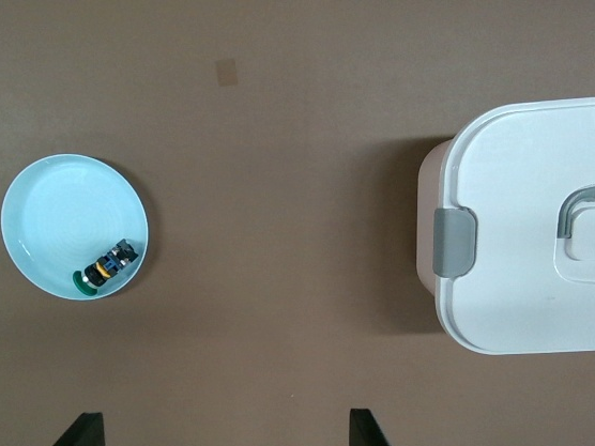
Q1. tcp to the blue plate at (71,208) along the approach axis, how far
A1. 37.2 cm

Q2. If I want the fingers aimed exactly at the blue plate, how do I shift them without going forward?
A2. 22.6 cm to the left, 9.8 cm up

